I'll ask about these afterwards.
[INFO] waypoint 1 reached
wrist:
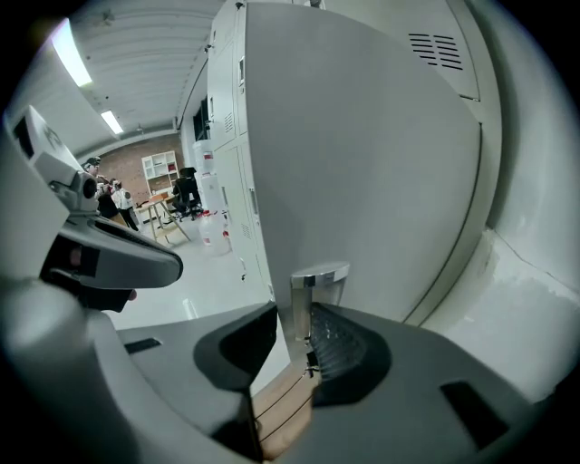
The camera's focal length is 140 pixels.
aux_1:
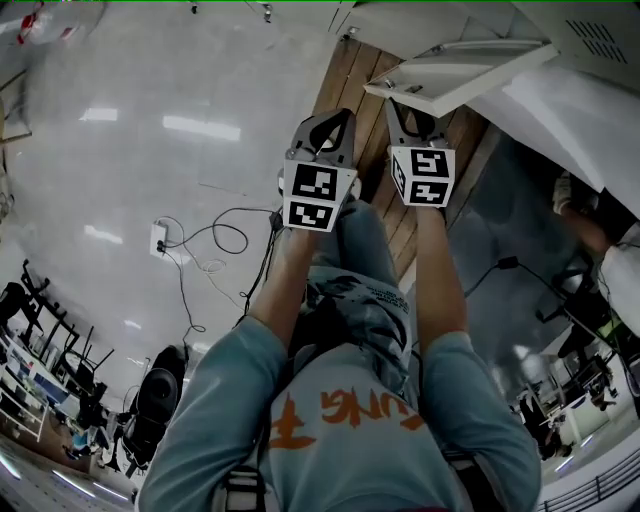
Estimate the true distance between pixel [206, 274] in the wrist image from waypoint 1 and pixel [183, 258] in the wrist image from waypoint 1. 0.63 metres
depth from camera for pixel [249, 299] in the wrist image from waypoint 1 1.02 metres
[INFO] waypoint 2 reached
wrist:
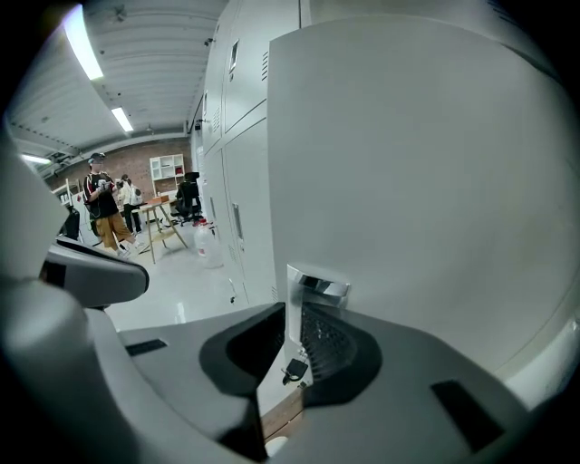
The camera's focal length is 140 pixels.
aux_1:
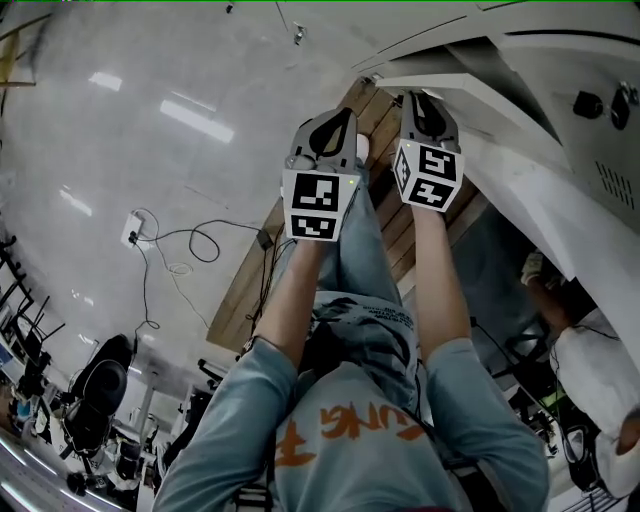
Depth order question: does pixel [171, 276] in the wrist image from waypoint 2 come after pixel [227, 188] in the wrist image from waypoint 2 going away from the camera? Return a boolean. true
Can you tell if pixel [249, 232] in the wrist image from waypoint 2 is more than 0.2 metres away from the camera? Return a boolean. true
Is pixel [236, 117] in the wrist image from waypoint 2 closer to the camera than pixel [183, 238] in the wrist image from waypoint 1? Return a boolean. true
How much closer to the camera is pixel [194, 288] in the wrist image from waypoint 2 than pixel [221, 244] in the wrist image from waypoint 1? 0.37 metres
